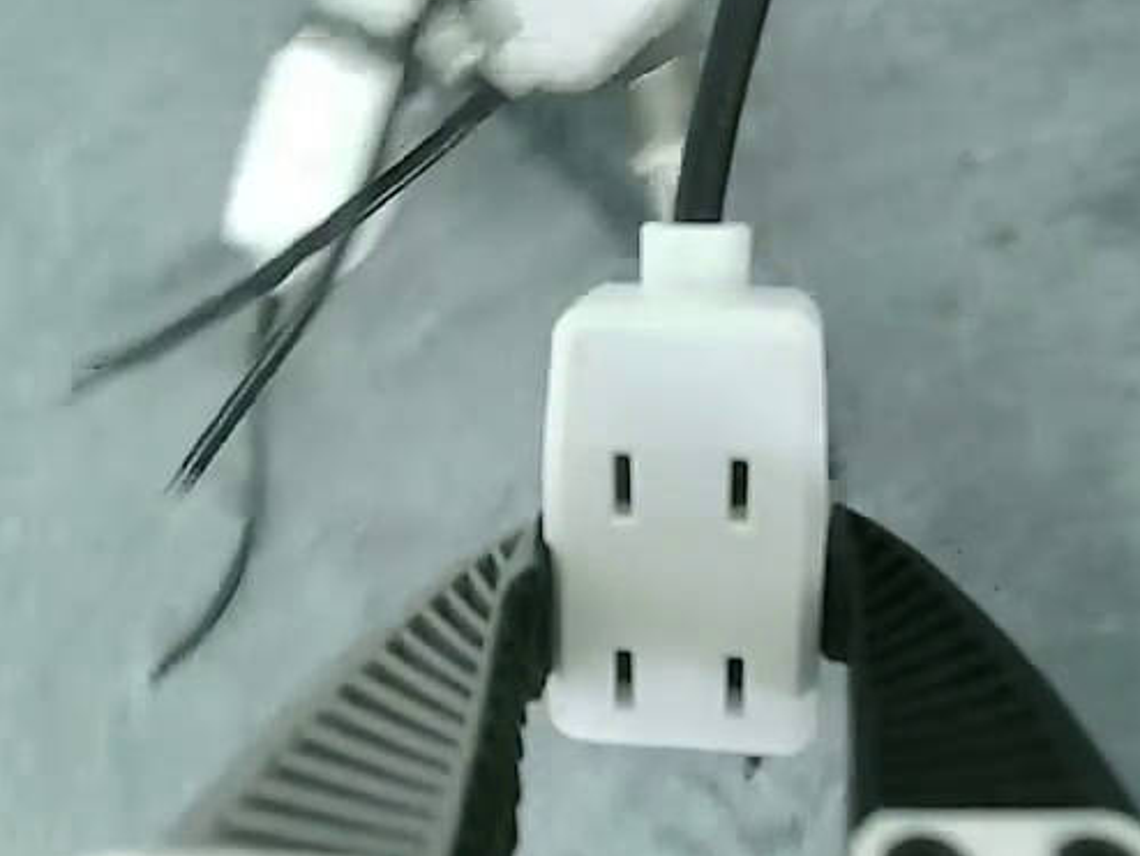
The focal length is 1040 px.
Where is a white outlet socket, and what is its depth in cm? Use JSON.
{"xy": [688, 520], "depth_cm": 11.8}
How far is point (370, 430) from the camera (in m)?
0.271
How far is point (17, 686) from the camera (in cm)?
30.8
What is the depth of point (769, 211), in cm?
24.1
